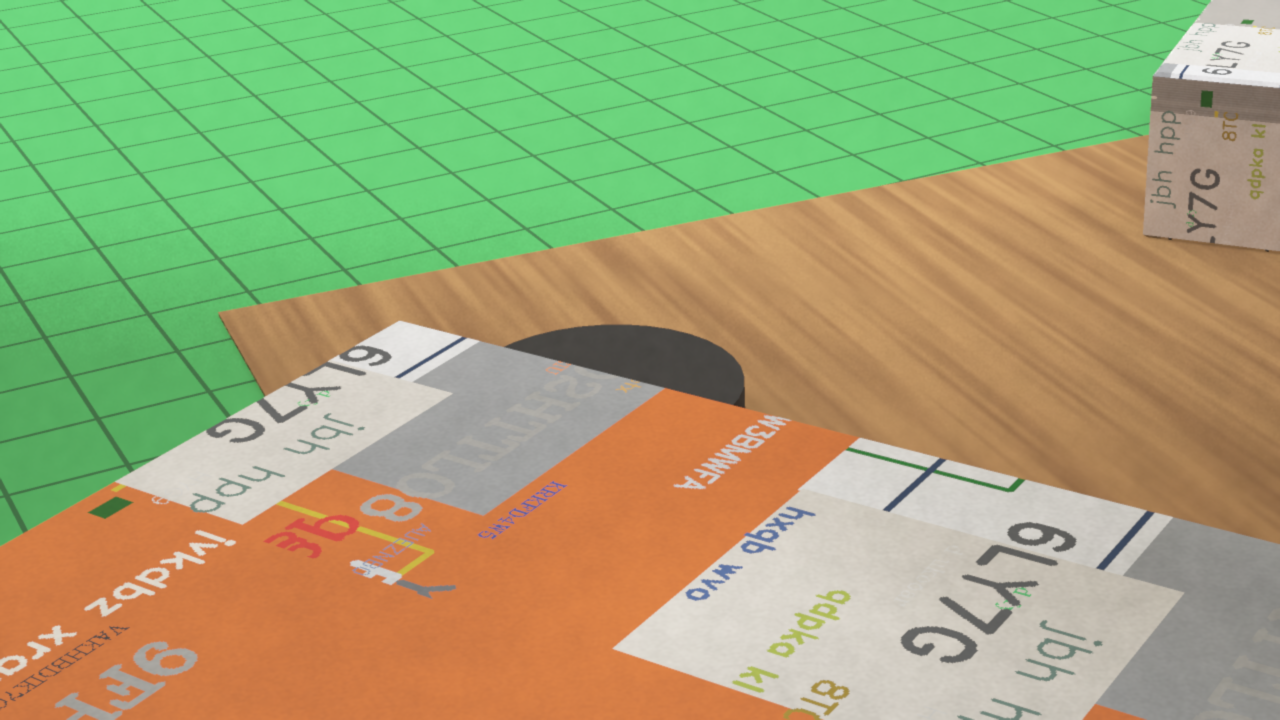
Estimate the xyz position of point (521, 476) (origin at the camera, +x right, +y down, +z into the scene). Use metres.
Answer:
(-0.017, 0.016, 0.302)

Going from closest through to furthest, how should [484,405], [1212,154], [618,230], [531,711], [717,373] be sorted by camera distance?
[531,711], [484,405], [717,373], [1212,154], [618,230]

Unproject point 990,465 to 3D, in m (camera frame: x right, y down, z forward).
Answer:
(0.061, 0.018, 0.370)

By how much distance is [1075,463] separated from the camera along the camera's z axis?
36.9 cm

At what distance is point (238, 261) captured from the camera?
0.473 metres

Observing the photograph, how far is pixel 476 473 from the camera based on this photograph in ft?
0.995

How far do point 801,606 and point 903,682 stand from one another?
0.81 inches

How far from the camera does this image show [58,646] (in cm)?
26.7

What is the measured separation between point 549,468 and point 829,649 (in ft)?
0.200

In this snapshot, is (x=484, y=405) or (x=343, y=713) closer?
(x=343, y=713)

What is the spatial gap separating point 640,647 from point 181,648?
0.057 metres

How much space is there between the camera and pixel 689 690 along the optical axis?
0.252 m

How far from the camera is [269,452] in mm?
312

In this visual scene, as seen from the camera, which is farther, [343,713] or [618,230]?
[618,230]

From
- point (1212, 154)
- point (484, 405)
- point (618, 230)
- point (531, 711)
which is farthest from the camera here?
point (618, 230)

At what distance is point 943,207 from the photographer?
1.578 feet

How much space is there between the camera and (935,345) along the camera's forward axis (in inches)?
16.35

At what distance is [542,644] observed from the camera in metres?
0.262

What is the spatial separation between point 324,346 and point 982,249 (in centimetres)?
14.2

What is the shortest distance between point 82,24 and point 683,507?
42.0 cm

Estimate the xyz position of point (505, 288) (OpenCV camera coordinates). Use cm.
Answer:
(-2.8, -1.5, 45.0)
